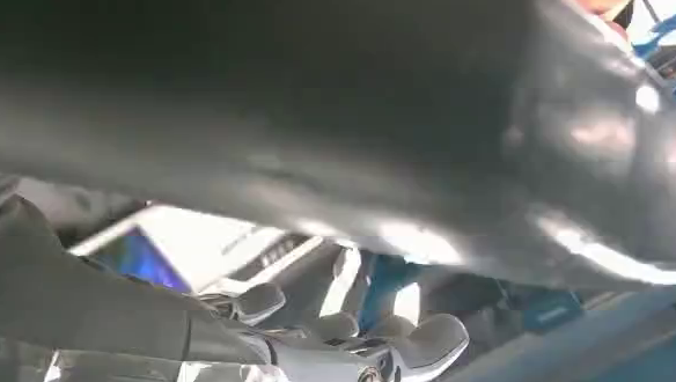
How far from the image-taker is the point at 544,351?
234.0cm

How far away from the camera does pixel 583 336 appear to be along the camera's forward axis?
230.8 centimetres

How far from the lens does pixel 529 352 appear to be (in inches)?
91.79

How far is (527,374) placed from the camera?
2.40 m
